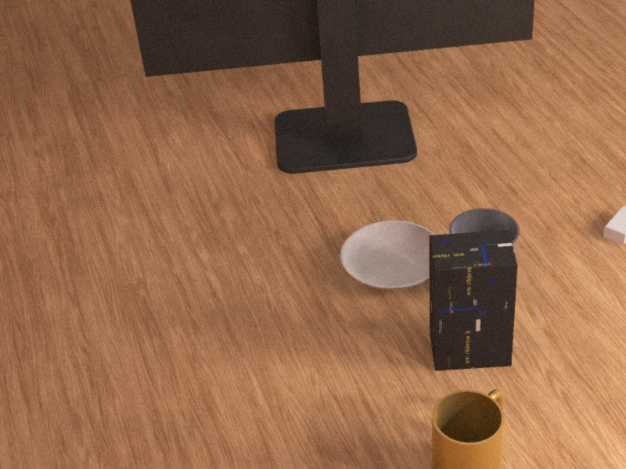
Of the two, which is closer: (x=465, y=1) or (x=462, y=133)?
(x=465, y=1)

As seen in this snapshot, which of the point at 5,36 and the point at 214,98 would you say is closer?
the point at 214,98

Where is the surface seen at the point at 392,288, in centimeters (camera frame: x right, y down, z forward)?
(10.4, 7.0, 142.2)

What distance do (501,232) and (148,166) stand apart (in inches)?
26.25

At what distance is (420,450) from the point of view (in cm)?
124.9

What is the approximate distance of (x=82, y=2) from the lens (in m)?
2.181

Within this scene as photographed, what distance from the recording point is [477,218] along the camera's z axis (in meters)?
1.438

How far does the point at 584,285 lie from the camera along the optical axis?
144.0cm

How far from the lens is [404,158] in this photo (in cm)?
167.5

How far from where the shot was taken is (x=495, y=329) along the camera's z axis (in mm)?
1297

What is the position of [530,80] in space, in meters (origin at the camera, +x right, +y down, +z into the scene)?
(0.368, -0.260, 1.835)

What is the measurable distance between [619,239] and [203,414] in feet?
2.036

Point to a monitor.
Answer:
(338, 48)

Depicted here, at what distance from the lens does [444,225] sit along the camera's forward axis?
5.110 ft

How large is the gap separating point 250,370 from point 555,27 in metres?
0.963

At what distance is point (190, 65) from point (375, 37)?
0.283 meters

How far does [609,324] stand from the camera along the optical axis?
1.382m

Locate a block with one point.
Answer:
(617, 227)

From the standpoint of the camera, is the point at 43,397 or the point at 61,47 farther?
the point at 61,47
